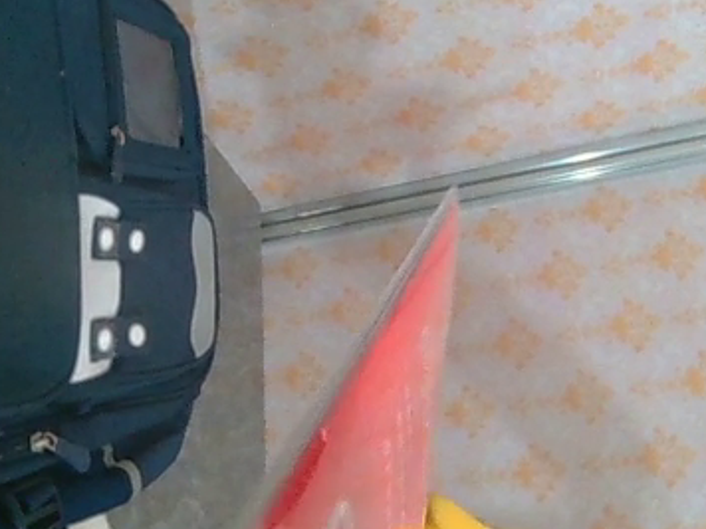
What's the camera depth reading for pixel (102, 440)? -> ~17.6 inches
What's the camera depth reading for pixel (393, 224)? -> ~38.0 inches
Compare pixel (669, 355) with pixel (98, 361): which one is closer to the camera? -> pixel (98, 361)
